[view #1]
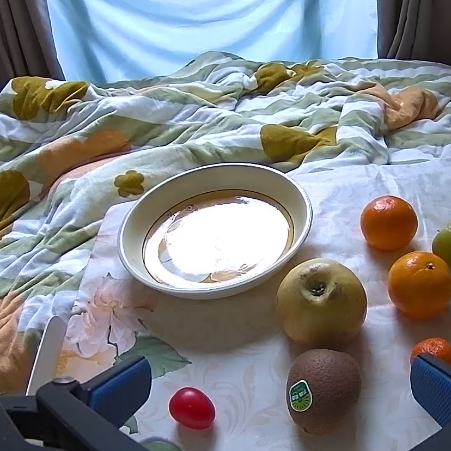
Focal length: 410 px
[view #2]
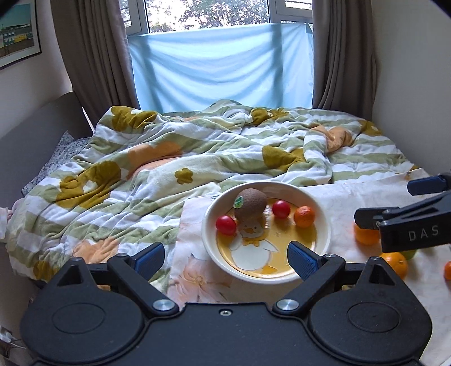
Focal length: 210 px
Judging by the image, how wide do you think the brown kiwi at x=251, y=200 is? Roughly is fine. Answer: About 2in
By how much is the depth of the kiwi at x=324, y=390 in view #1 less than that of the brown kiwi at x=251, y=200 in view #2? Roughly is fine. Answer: 3in
